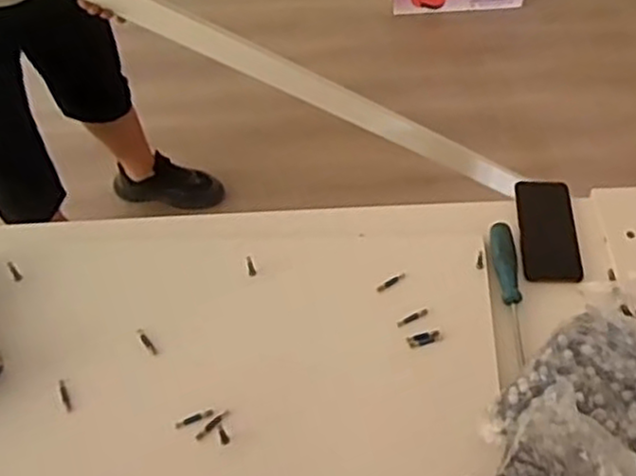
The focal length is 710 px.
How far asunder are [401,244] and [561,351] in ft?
0.850

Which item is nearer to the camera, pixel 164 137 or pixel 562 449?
pixel 562 449

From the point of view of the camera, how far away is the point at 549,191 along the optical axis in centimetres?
99.9

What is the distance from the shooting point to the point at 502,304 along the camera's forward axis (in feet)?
2.953

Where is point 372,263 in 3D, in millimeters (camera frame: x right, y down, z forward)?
(77, 31, 955)

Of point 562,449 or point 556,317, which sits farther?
point 556,317

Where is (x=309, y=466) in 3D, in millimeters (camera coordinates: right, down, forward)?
(-2, 236, 813)

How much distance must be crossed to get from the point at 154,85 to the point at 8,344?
50.06 inches

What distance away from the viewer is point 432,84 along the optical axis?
8.047 feet

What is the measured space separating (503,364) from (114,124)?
4.874 ft

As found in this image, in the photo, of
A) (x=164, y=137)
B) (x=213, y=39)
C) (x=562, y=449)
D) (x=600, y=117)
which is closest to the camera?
(x=562, y=449)

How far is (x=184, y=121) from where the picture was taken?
2150mm

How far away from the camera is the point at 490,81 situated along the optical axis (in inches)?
97.48

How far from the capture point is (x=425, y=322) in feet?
2.924

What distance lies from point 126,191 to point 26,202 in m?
0.327

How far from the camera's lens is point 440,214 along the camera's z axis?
100.0 centimetres

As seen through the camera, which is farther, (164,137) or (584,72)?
(584,72)

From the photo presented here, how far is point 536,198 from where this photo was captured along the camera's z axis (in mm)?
994

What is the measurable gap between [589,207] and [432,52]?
65.53 inches

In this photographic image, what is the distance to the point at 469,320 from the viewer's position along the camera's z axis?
2.915 ft

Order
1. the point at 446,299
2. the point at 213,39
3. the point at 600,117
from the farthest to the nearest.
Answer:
the point at 600,117 > the point at 213,39 > the point at 446,299

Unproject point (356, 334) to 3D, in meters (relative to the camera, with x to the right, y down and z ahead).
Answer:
(0.052, 0.113, 0.891)

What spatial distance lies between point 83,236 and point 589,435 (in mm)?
702
